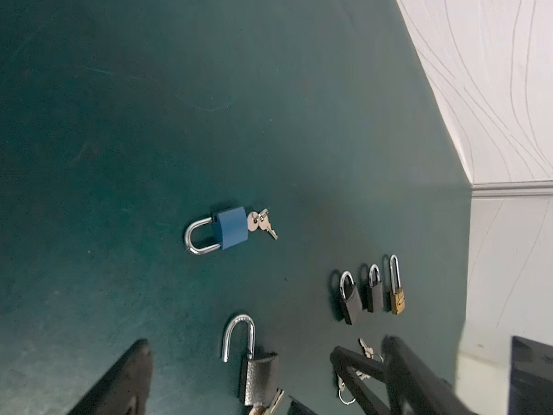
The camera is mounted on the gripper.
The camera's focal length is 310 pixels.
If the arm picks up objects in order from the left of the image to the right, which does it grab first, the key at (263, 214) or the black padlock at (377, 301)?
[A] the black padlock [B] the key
[B]
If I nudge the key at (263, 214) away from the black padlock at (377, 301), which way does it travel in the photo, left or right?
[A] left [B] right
[A]
